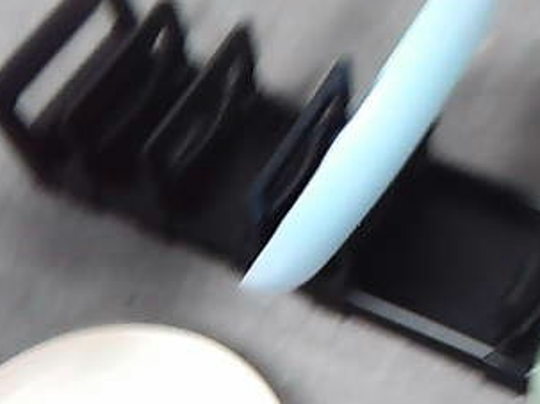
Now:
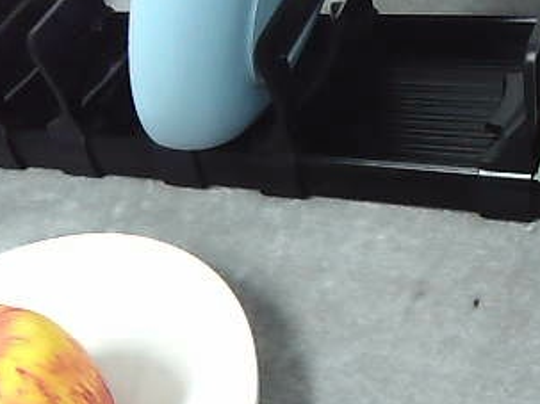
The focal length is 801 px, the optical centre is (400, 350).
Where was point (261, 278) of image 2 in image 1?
[300, 389]
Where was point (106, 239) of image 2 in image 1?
[184, 339]
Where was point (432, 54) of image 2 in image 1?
[468, 203]
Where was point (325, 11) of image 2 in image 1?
hidden
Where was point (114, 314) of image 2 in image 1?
[182, 400]
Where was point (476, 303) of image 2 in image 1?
out of view
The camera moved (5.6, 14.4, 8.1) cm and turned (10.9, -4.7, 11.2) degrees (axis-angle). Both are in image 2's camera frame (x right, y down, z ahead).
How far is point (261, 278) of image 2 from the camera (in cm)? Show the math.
Match in image 1: (300, 389)
Lens distortion: small
With the camera's turn undone = (300, 389) rotated by (-10.9, 4.7, -11.2) degrees = (389, 556)
Shift in y = 556 - 278 = 278 px
Pixels from centre = 556 - 350 = 206 px
Depth = (focal length * move down - pixels from centre * move ahead) / shift = (801 * 14.4 - 206 * 8.1) / 278 = (11534.4 - 1668.6) / 278 = 9865.8 / 278 = 35.5 cm
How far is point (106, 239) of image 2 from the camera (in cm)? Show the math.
Match in image 1: (184, 339)
Lens distortion: small
With the camera's turn undone = (184, 339) rotated by (-10.9, 4.7, -11.2) degrees = (266, 527)
Shift in y = 527 - 239 = 288 px
Pixels from centre = 527 - 350 = 177 px
Depth = (focal length * move down - pixels from centre * move ahead) / shift = (801 * 14.4 - 177 * 8.1) / 288 = (11534.4 - 1433.7) / 288 = 10100.7 / 288 = 35.1 cm
